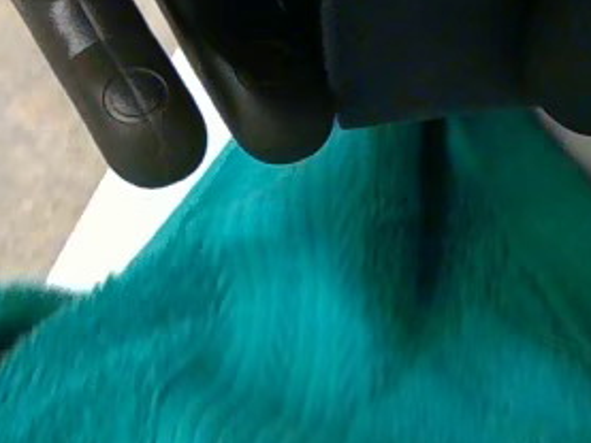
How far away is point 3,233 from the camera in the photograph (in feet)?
1.91

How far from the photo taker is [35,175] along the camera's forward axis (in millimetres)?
577

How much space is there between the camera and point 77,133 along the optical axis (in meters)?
0.58

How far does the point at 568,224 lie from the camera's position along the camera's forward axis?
0.505 feet
